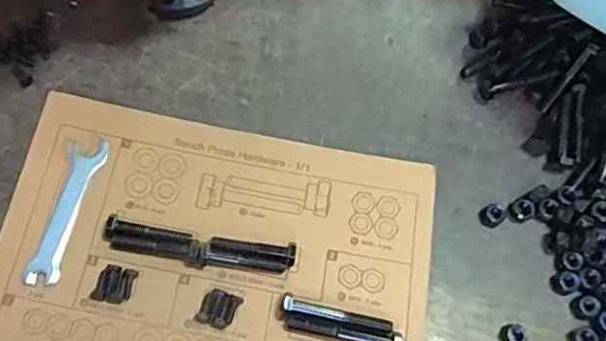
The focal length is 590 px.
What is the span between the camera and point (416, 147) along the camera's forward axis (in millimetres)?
482

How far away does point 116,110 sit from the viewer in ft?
1.47

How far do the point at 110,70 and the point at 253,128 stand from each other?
0.12m

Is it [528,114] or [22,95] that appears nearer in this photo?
[22,95]

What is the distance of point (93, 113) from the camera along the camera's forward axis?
440mm

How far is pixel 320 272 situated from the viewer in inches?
16.67

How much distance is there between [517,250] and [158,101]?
29.4 centimetres

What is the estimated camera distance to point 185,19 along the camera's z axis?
50.0 centimetres

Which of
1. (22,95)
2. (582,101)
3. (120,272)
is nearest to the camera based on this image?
(120,272)

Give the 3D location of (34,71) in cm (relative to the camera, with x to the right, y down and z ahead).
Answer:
(-21.1, -7.9, 45.1)

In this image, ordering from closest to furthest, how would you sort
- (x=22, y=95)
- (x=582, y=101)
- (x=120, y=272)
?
(x=120, y=272)
(x=22, y=95)
(x=582, y=101)

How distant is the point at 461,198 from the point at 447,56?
0.13 meters

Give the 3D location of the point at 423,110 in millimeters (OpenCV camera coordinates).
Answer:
(96, -48, 497)

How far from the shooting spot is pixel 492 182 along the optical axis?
0.48 metres

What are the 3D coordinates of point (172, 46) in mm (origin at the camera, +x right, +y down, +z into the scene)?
(-107, -102, 485)

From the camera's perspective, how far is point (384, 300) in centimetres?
42.1

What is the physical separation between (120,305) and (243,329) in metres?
0.09

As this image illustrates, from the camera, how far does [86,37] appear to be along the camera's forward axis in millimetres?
478

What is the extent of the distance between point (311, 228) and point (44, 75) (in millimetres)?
241

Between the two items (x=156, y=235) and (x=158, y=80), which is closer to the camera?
(x=156, y=235)

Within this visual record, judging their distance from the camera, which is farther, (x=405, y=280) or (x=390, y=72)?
(x=390, y=72)

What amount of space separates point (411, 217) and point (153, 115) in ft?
0.69

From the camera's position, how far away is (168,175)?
1.422 ft
